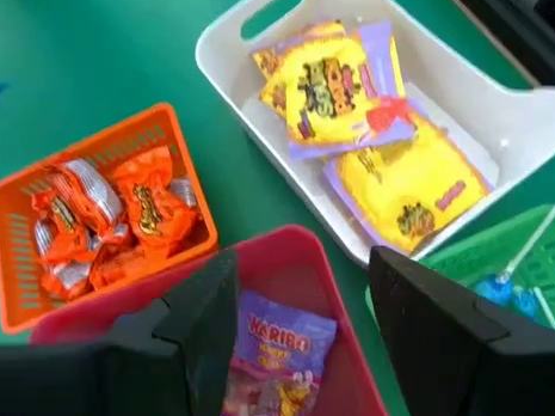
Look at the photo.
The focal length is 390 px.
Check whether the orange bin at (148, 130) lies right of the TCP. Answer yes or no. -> no
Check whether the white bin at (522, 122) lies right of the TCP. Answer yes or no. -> yes
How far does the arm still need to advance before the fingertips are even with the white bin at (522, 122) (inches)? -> 4.9 inches
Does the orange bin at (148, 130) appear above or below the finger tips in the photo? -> above
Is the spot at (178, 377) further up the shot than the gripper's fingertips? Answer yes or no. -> no
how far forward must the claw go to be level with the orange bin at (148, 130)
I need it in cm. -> 19.0 centimetres
